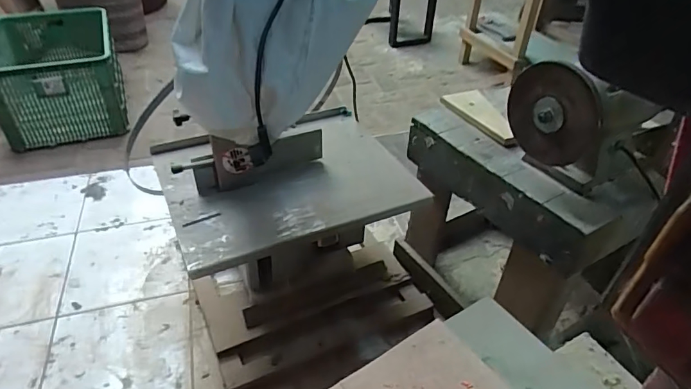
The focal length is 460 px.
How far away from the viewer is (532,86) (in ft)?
2.290

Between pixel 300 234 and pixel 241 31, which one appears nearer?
pixel 241 31

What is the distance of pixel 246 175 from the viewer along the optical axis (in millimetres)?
910

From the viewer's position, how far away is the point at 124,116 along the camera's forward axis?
1.909 meters

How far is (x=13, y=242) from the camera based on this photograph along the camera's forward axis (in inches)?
51.19

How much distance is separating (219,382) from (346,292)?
34.0cm

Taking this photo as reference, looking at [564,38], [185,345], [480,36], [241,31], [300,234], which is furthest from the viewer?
[564,38]

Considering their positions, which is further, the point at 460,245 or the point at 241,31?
the point at 460,245

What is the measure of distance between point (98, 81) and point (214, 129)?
133.6cm

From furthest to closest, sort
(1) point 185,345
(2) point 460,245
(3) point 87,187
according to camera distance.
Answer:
(3) point 87,187, (2) point 460,245, (1) point 185,345

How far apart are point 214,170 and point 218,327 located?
39.6cm

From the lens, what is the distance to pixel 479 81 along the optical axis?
7.079 feet

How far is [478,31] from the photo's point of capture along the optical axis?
2196 millimetres

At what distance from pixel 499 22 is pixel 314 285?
170.9cm

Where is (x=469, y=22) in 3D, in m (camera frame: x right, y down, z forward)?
(0.597, -0.828, 2.225)

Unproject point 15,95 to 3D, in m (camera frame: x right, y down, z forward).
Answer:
(-1.193, -0.358, 1.672)

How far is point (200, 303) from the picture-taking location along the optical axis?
1123mm

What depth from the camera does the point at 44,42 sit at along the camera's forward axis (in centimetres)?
233.0

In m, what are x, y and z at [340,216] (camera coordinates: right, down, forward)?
(-0.009, 0.039, 0.822)

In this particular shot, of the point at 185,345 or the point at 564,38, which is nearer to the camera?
the point at 185,345

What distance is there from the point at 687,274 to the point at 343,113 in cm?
103.8

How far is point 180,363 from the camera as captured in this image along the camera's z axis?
99.0 centimetres

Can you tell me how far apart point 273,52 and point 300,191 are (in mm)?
310
